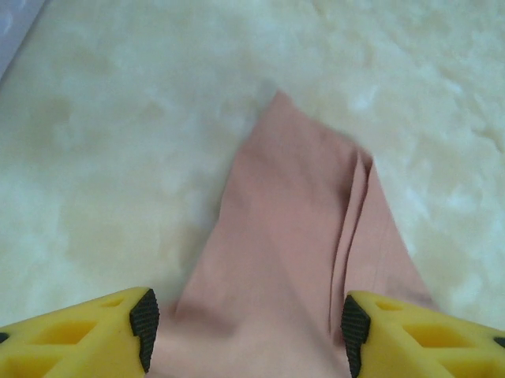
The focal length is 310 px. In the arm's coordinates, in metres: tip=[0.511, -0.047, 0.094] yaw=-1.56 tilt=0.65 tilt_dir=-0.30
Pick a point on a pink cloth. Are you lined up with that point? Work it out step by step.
Pink cloth: pixel (293, 237)
Where the gripper would land if lowered vertically: (217, 277)
Error right in the image ≈ 0.042 m
Error up in the image ≈ 0.022 m
Image right, in the arm's axes = (cos(yaw), sin(yaw)) = (cos(-1.56), sin(-1.56)) = (0.011, -1.000)
Image up, in the arm's axes = (-sin(yaw), cos(yaw)) = (1.000, 0.011)
Move = error right * image right + error up * image up = 0.042 * (0.011, -1.000) + 0.022 * (1.000, 0.011) = (0.022, -0.042) m
Target = tip + move = (0.511, -0.047) + (0.022, -0.042) = (0.533, -0.089) m
Length of the move = sqrt(0.022^2 + (-0.042)^2) = 0.047 m
Lined up (within 0.02 m)? 0.047 >= 0.02, so no
